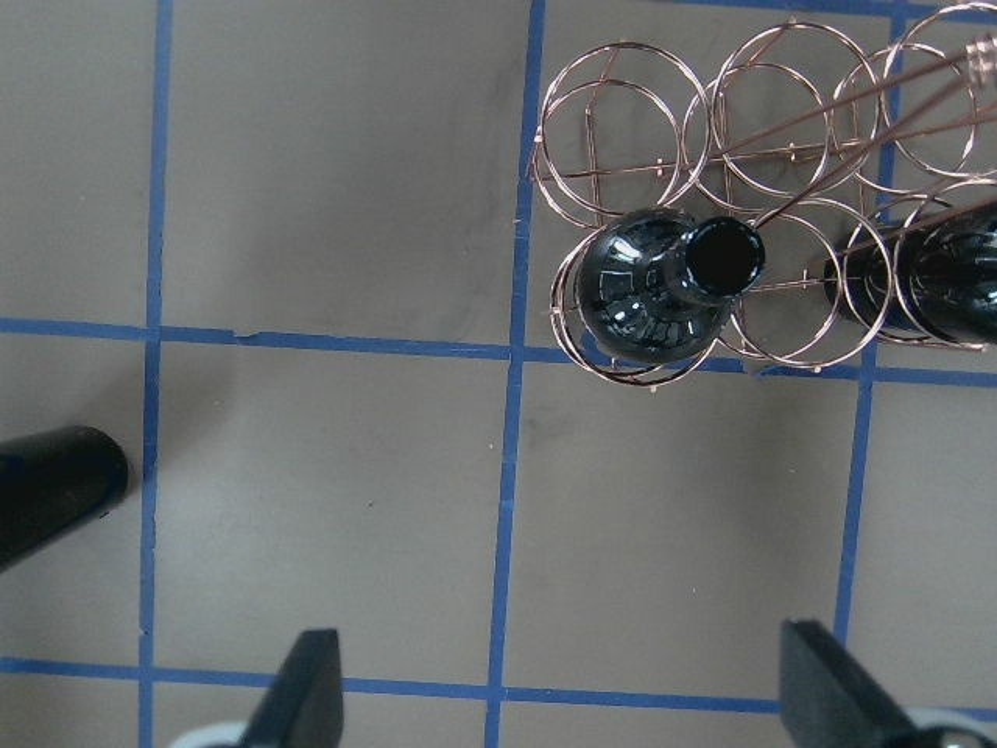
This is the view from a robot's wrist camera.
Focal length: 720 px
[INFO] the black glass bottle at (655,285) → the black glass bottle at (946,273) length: 15.9 cm
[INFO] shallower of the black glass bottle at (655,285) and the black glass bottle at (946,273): the black glass bottle at (655,285)
